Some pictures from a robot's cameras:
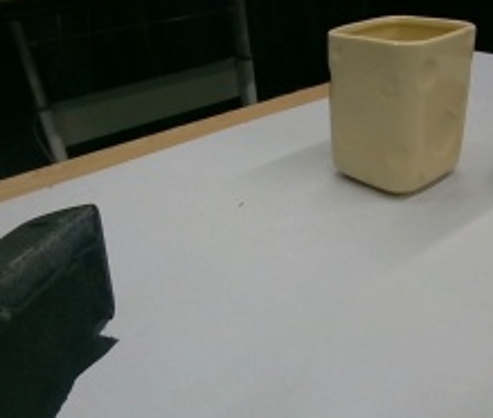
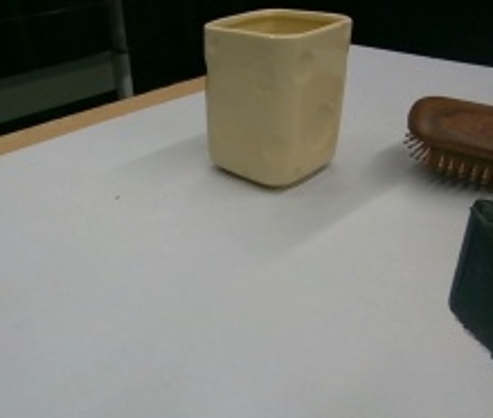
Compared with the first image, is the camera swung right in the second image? Yes
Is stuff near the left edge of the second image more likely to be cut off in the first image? No
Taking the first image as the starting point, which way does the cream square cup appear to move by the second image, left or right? Left
